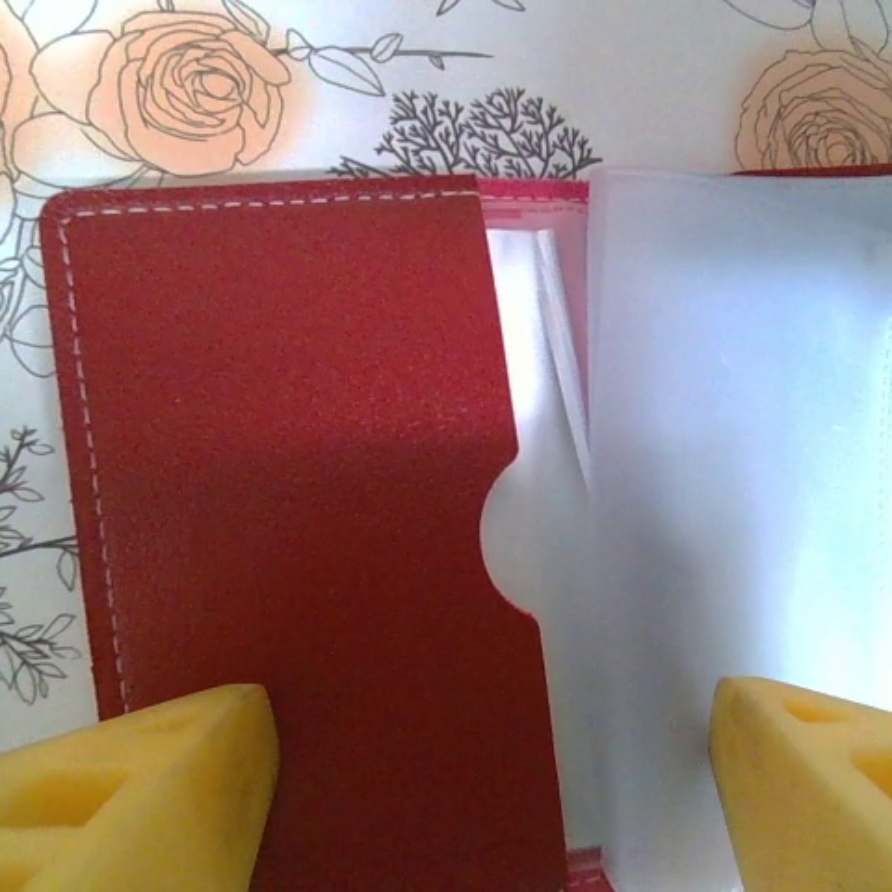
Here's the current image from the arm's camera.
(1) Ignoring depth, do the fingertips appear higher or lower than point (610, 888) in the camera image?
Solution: higher
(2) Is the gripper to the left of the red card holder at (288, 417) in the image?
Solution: no
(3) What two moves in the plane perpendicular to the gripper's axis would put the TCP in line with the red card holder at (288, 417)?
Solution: 2.8 cm to the left; 3.2 cm up
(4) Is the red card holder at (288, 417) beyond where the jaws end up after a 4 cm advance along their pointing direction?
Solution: no
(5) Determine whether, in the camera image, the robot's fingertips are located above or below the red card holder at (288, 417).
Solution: below
